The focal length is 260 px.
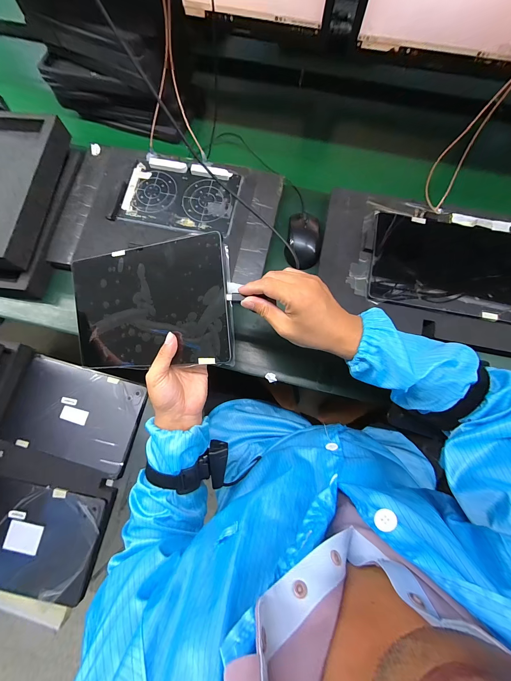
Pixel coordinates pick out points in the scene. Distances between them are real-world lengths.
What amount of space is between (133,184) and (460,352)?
1.941 ft

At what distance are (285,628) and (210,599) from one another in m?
0.06

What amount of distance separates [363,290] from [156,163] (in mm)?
449

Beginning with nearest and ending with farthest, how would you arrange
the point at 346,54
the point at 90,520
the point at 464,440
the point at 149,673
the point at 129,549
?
1. the point at 149,673
2. the point at 464,440
3. the point at 129,549
4. the point at 90,520
5. the point at 346,54

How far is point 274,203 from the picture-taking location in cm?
47.7

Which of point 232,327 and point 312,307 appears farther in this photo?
point 232,327

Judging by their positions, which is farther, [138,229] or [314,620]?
[138,229]

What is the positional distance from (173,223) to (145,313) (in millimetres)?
205

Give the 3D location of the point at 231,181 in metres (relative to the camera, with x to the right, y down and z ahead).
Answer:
(-0.045, -0.295, 0.479)

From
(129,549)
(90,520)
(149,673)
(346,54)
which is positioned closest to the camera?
(149,673)

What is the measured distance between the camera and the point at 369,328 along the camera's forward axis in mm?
311

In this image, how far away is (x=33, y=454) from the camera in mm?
485

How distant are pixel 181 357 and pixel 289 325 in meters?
0.16

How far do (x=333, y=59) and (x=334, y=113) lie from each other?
0.342 ft

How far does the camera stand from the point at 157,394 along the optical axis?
13.18 inches

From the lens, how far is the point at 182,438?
346 millimetres

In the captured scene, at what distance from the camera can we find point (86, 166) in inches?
19.49

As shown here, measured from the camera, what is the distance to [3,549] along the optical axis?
44.3 centimetres

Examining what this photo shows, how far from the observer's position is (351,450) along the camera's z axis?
0.42 meters

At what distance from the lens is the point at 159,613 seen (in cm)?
21.5

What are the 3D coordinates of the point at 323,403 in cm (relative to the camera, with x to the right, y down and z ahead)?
(27.7, 25.7, 105.3)

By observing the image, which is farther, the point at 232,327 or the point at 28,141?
the point at 28,141

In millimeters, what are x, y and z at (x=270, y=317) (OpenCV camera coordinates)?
(18, -28, 314)
